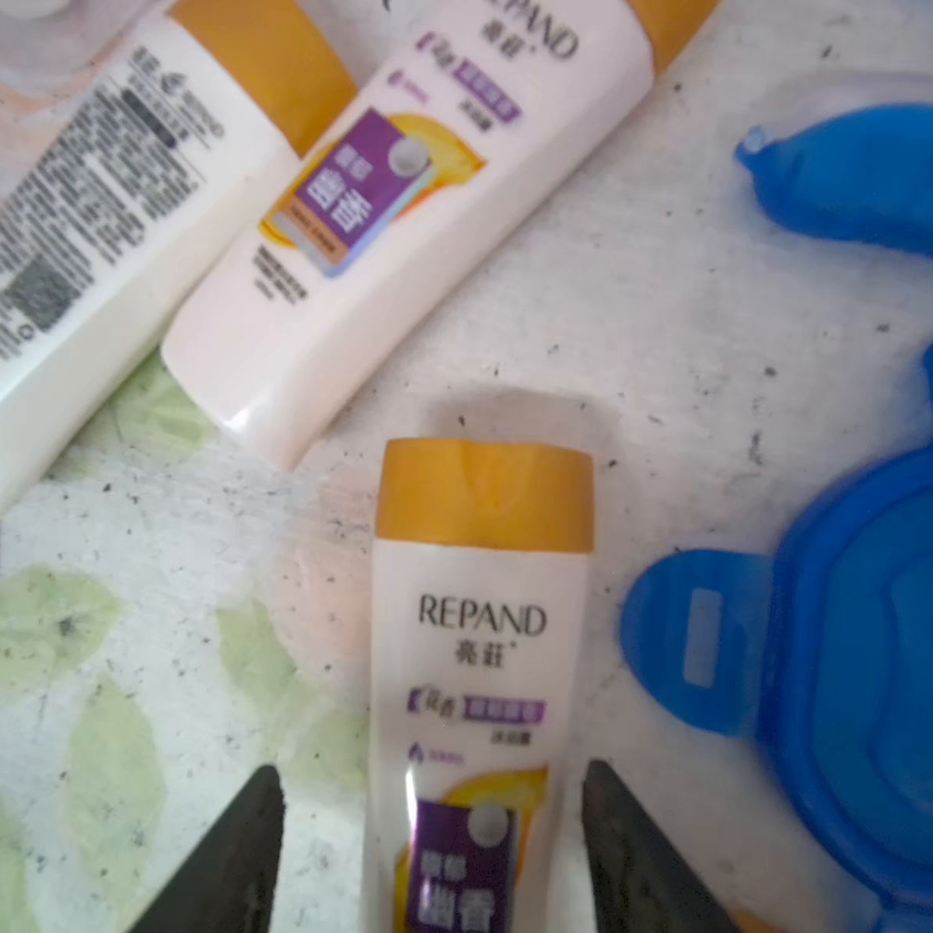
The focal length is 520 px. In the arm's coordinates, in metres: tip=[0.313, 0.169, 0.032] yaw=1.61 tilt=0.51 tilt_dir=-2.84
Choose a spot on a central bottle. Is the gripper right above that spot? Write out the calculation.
Central bottle: at (483, 631)
Where the gripper would land: (432, 786)
Offset right in the image ≈ 0.009 m
Offset up in the image ≈ 0.026 m
Image right, in the arm's axes = (cos(yaw), sin(yaw)) = (cos(1.61), sin(1.61)) = (-0.039, 0.999)
Image up, in the arm's axes = (-sin(yaw), cos(yaw)) = (-0.999, -0.039)
Move = offset right × image right + offset up × image up = 0.009 × (-0.039, 0.999) + 0.026 × (-0.999, -0.039) = (-0.026, 0.008) m
Goal = tip + move = (0.313, 0.169) + (-0.026, 0.008) = (0.287, 0.177) m
Length of the move = √((-0.026)² + 0.008²) = 0.027 m
Lined up (within 0.02 m)? 0.027 ≥ 0.02, so no
